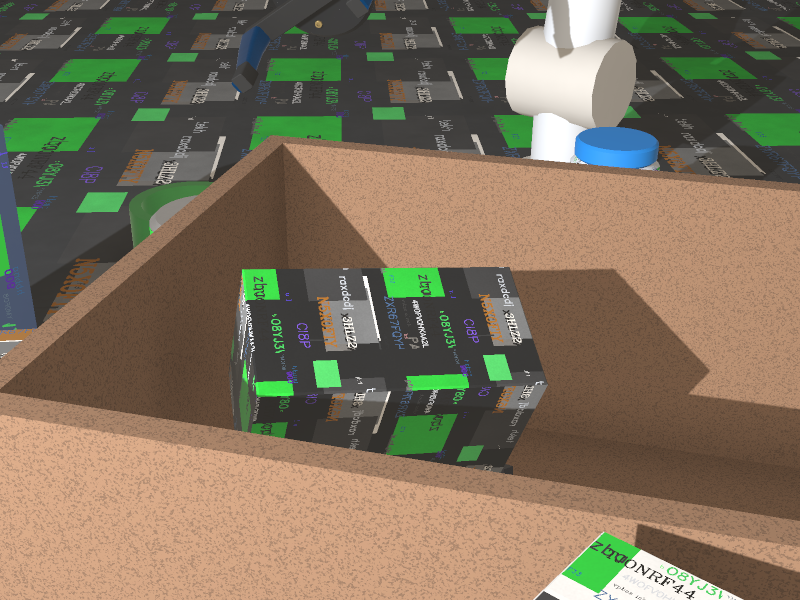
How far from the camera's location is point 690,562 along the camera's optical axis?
29.2 centimetres

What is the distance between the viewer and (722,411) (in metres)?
0.59

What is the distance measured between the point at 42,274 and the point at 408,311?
1.548 ft

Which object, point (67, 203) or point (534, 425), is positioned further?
point (67, 203)

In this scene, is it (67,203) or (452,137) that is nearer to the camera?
(67,203)

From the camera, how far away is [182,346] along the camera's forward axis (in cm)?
48.8

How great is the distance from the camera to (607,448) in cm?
61.0

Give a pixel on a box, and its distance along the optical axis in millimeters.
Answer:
(387, 361), 429 millimeters

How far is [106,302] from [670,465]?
0.34m

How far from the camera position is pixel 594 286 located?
57.6 centimetres

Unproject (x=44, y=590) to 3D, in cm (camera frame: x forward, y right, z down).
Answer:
(36.8, -12.7, 10.4)

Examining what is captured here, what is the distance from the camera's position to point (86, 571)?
1.173 feet

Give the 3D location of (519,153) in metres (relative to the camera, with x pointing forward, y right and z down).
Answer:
(1.098, 0.127, -0.156)

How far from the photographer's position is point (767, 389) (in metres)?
0.58

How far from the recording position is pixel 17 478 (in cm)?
34.6

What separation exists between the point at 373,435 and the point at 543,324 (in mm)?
182

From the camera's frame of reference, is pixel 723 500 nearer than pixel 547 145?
Yes

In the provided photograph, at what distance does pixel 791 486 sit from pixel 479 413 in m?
0.23
